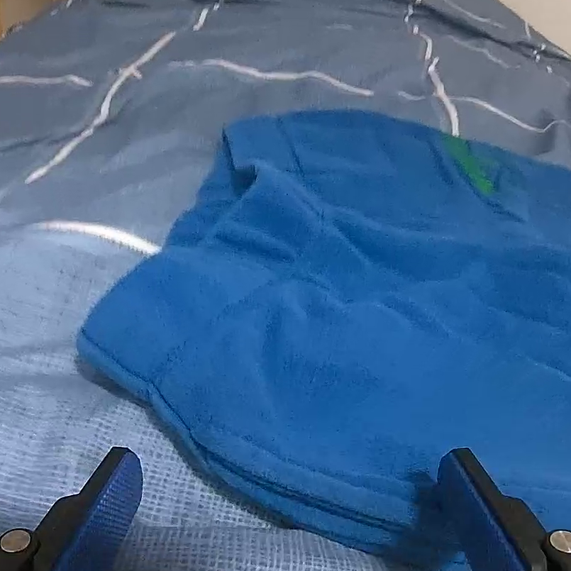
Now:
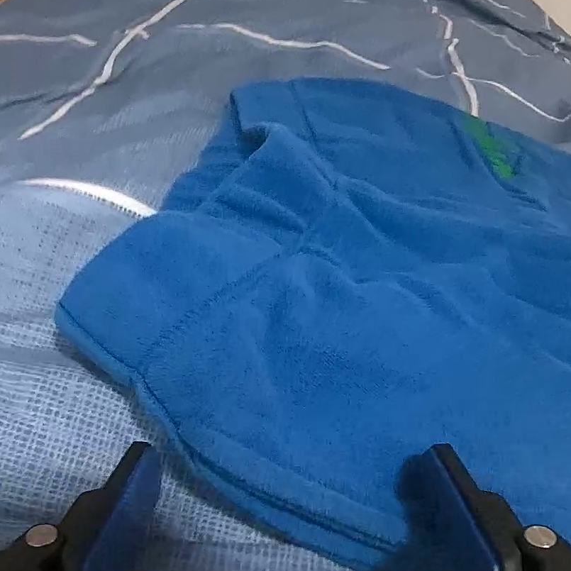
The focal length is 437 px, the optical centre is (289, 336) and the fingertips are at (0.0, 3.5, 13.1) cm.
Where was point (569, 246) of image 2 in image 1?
[547, 256]
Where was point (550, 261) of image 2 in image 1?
[530, 271]
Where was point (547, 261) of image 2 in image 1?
[527, 272]
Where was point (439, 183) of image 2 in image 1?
[421, 204]
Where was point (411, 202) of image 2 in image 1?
[395, 225]
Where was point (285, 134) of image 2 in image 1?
[273, 172]
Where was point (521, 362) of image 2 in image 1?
[505, 367]
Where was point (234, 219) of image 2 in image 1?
[231, 252]
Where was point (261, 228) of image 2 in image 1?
[256, 259]
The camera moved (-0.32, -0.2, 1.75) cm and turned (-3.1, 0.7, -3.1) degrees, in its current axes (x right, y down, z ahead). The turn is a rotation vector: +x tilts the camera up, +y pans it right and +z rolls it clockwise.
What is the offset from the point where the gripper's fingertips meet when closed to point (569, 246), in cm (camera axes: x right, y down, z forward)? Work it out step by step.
In image 1: (547, 256)
Lens distortion: too large to triangulate
Estimated depth ≈ 17.1 cm
Right of the camera ≈ 13.2 cm
Down from the camera ≈ -4.2 cm
Offset = (right, down, depth) - fingertips = (13.2, -4.2, 17.1) - (0.0, 3.5, 13.1) = (13.2, -7.7, 4.0) cm
Would the fingertips close on that exact spot? no
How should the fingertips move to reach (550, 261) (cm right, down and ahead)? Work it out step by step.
In image 1: (530, 271)
Lens distortion: too large to triangulate
Estimated depth ≈ 16.5 cm
Right of the camera ≈ 11.5 cm
Down from the camera ≈ -3.3 cm
Offset = (right, down, depth) - fingertips = (11.5, -3.3, 16.5) - (0.0, 3.5, 13.1) = (11.5, -6.8, 3.4) cm
Would the fingertips close on that exact spot? no
